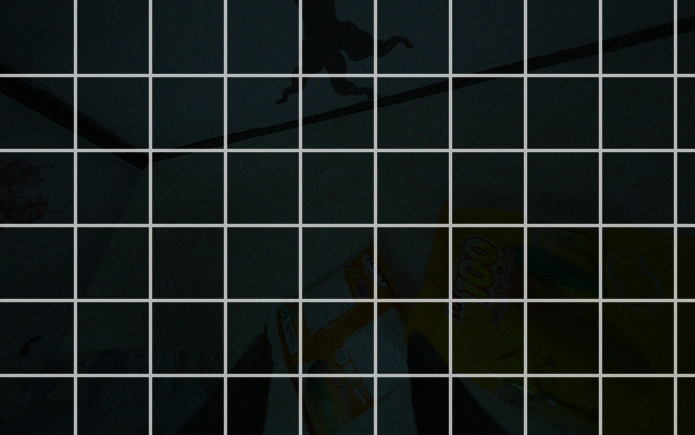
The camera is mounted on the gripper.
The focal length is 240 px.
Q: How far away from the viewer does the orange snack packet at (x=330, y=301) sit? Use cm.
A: 26.9 centimetres.
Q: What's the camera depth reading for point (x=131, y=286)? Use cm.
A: 45.4 centimetres.
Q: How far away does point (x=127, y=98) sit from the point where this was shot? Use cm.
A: 50.0 centimetres.
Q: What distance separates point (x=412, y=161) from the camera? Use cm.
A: 33.2 centimetres.
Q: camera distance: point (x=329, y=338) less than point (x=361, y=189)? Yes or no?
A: Yes.
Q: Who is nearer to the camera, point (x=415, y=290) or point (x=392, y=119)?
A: Point (x=415, y=290).
